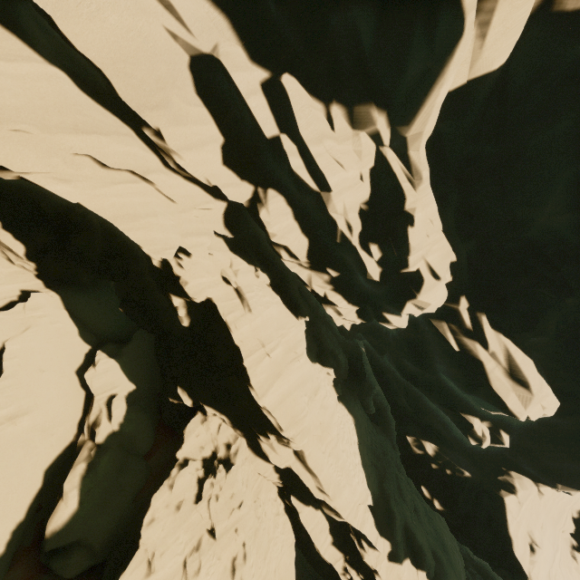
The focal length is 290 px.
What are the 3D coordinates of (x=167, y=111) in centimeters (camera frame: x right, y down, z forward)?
(-358, -519, 845)

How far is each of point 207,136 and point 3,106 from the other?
4870 millimetres

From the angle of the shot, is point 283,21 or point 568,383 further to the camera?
point 568,383

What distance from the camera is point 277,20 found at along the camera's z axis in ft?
26.2

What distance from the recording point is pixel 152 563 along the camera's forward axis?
10.1 metres

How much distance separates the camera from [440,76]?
25.3 feet

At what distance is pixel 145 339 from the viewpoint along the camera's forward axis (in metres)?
19.5

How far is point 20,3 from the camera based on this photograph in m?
7.13

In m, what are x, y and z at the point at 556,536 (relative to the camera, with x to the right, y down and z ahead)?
(15.75, 14.57, 17.11)

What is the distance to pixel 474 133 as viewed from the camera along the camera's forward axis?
1202 centimetres

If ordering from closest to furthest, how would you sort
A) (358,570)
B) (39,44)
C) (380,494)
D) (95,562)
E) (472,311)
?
(39,44), (95,562), (472,311), (358,570), (380,494)

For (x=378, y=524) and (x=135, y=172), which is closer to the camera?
(x=135, y=172)

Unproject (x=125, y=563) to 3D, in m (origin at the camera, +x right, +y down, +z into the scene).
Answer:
(-5.64, 9.36, 9.94)

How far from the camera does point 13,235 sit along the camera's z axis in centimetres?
1493

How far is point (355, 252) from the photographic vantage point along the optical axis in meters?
12.1

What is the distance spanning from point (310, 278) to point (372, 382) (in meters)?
41.8

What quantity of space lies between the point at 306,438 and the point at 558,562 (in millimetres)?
17040

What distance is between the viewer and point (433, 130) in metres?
10.7

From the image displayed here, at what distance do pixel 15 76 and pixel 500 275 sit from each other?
64.1ft

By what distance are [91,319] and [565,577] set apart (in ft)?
101

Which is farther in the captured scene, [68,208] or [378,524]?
[378,524]

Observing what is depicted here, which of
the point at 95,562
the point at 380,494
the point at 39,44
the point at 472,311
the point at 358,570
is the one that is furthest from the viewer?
the point at 380,494

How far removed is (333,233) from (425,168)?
13.3 ft
